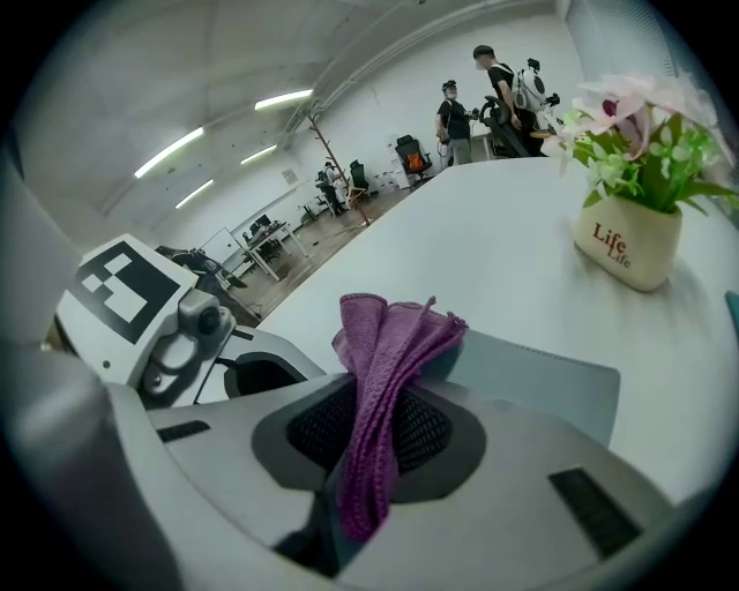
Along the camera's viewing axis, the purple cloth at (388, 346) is 9.9 centimeters out.
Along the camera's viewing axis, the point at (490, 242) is 20.8 centimeters out.
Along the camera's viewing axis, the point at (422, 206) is 41.1 centimeters out.
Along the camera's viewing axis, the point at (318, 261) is 289.0 centimeters out.
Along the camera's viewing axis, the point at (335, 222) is 431.6 centimeters out.
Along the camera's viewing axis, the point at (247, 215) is 471.4 centimeters out.
